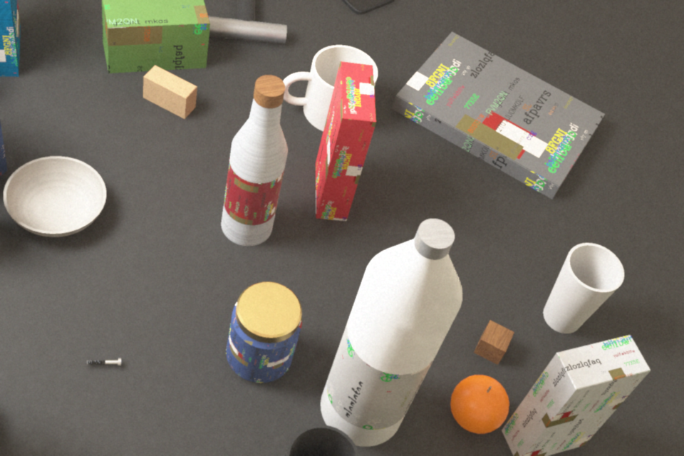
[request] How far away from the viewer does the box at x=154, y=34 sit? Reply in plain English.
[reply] 1215 mm or so.
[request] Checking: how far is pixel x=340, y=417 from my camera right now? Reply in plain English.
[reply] That's 971 mm.
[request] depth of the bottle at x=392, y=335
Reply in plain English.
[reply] The depth is 828 mm.
